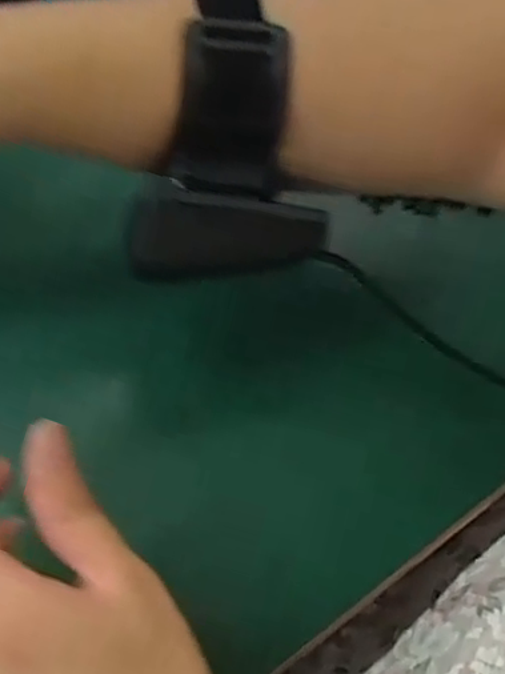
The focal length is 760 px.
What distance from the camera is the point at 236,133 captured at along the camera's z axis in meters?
0.28

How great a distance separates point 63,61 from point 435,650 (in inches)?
11.25

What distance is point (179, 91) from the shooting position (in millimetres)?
262

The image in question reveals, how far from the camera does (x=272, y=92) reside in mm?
267

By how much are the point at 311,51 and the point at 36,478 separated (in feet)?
0.53

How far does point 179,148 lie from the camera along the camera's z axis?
278 mm

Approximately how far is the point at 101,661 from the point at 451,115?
20.6 centimetres

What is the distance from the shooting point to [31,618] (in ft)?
0.62

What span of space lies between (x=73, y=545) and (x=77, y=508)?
11 mm

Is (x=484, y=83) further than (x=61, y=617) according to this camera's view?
Yes

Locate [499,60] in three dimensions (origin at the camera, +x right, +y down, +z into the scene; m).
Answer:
(0.077, -0.085, 0.268)

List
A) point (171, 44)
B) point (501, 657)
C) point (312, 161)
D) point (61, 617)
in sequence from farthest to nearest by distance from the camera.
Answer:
point (501, 657) > point (312, 161) > point (171, 44) > point (61, 617)

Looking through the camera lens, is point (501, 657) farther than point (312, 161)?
Yes

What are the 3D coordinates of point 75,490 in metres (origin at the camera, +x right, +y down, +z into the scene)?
(-0.053, 0.046, 0.221)

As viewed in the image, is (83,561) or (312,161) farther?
(312,161)

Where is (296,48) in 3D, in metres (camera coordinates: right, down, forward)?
(0.013, -0.090, 0.264)

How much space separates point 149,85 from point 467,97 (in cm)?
10.3

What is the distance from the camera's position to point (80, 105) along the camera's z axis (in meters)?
0.26

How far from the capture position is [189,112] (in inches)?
10.55

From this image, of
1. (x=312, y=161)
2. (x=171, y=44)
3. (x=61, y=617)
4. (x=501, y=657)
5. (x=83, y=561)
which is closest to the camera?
(x=61, y=617)

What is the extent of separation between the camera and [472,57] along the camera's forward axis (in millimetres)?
266

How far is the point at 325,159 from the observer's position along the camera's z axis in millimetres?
283

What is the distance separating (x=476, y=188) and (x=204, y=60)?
0.11 metres
